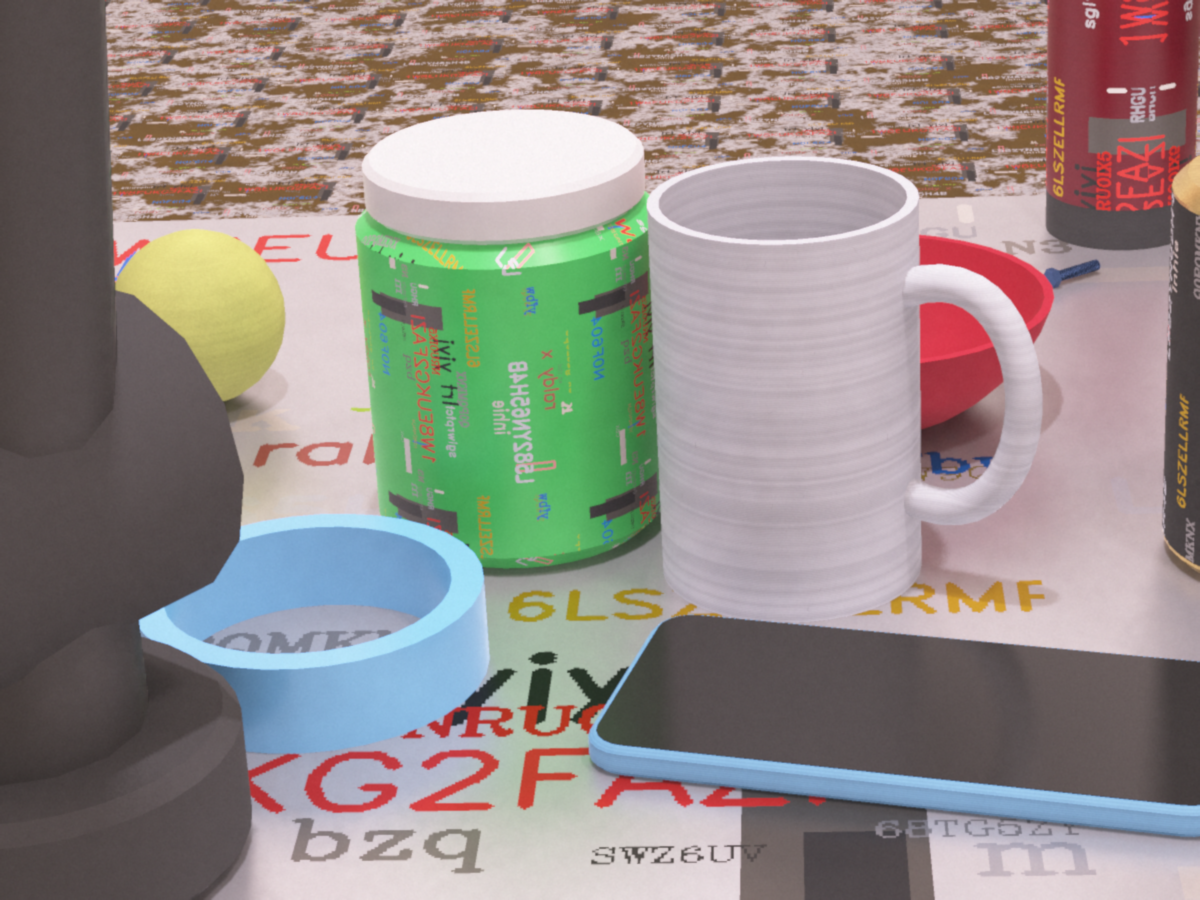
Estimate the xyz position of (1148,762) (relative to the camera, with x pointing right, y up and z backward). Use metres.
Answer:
(0.131, -0.075, -0.716)

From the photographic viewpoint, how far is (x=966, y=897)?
68.1 cm

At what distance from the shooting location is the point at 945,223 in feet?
3.617

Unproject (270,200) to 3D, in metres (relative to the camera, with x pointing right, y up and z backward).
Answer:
(-0.421, 0.318, -3.825)

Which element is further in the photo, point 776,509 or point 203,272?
point 203,272

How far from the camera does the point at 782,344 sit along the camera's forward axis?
2.556ft

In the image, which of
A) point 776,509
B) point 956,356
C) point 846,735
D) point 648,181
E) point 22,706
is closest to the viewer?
point 22,706

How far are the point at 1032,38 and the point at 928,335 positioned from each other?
135.80 inches

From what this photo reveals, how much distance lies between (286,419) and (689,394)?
8.06 inches

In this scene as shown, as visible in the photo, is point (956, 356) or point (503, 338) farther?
point (956, 356)

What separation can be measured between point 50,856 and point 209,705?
62mm

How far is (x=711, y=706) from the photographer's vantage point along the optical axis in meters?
0.753

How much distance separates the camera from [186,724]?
0.701 meters

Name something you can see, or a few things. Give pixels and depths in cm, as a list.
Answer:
- ball (212, 302): 94.2 cm
- bolt (1070, 272): 103.7 cm

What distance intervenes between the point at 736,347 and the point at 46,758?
0.705ft

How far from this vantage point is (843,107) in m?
4.072

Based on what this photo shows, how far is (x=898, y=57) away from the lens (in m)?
4.280

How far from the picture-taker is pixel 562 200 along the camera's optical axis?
31.84 inches
